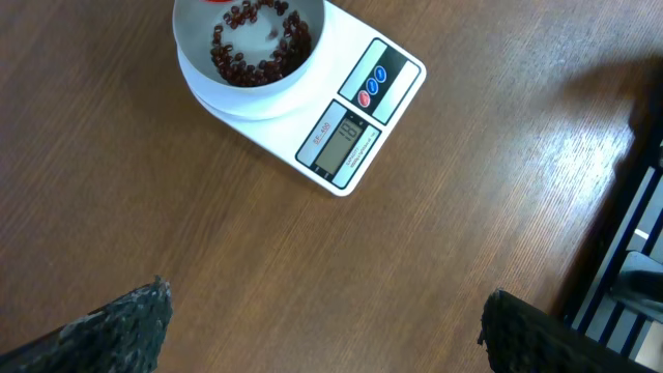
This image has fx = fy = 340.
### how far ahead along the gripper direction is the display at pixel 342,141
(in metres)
0.231 m

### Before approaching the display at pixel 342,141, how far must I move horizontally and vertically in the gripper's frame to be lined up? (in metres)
Right: 0.010 m; down: 0.028 m

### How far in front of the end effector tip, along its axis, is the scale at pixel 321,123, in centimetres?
23.7 cm

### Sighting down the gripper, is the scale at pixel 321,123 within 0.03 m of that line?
Yes

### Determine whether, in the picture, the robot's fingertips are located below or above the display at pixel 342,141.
Below

